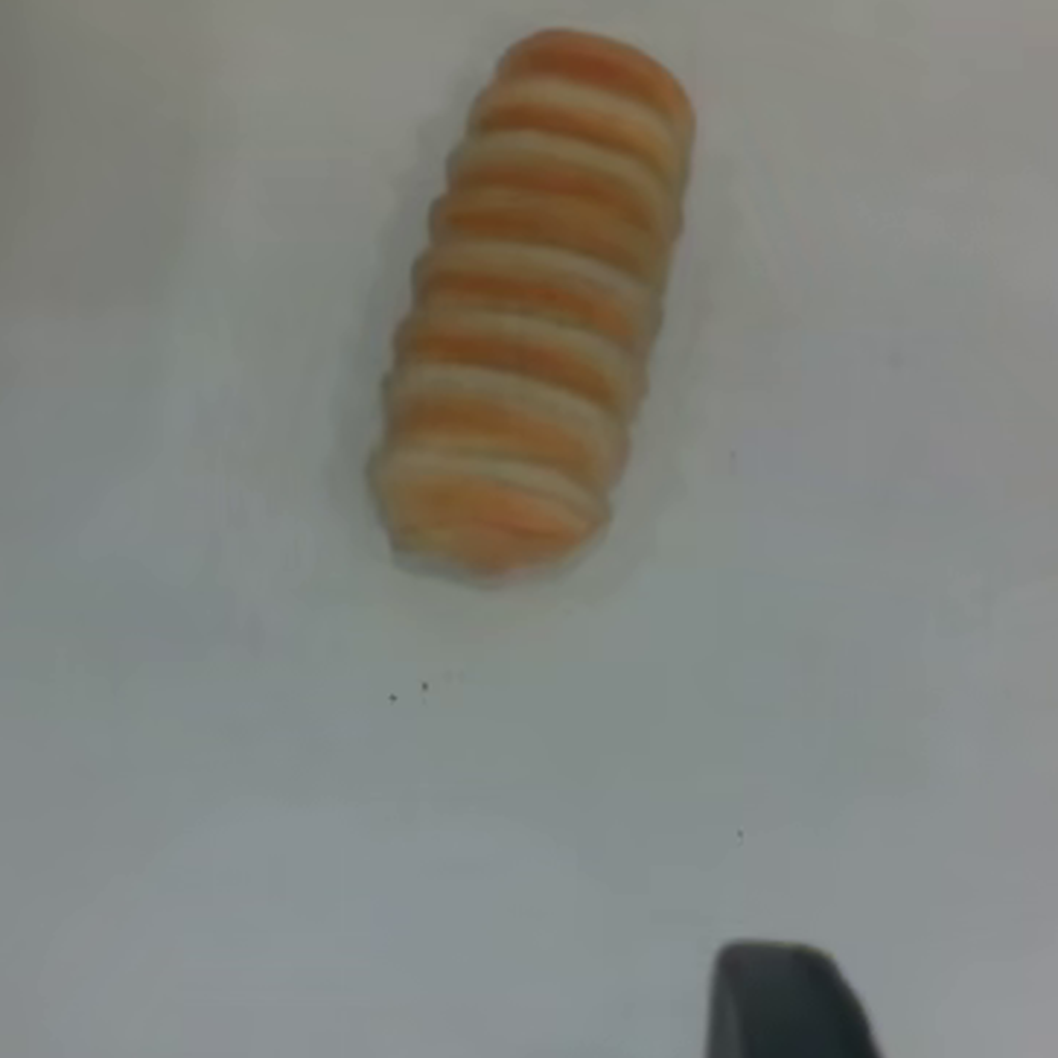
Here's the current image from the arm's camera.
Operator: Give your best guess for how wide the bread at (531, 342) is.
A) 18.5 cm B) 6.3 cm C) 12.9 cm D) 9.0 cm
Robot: B)
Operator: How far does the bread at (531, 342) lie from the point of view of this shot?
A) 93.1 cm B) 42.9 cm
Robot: B)
